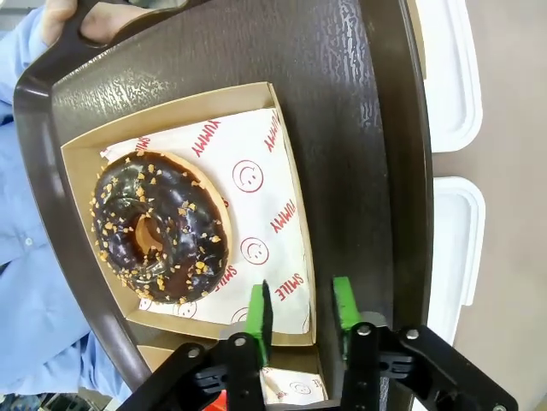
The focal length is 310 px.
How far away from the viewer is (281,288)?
159 mm

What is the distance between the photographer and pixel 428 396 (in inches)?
3.24

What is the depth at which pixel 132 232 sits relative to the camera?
6.02 inches

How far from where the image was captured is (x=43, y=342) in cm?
35.1

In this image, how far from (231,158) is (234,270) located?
0.060 metres

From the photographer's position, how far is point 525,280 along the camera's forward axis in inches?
13.30

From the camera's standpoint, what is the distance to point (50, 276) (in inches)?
14.52

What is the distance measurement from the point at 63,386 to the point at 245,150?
52.1 cm

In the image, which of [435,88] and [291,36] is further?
[435,88]

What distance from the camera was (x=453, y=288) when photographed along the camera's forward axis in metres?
0.366

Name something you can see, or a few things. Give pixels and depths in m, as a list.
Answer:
- chocolate donut [157, 227]: 0.146 m

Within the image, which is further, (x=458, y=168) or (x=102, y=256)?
(x=458, y=168)

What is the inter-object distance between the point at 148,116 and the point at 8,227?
1.169ft

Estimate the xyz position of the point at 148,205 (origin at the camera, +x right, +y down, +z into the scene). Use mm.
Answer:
(-58, -2, 138)

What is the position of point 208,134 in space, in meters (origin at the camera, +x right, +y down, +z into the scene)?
(-0.030, -0.035, 0.141)

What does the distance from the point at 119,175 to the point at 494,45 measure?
0.389 metres

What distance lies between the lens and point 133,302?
19.6 cm

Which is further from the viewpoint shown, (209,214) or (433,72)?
(433,72)
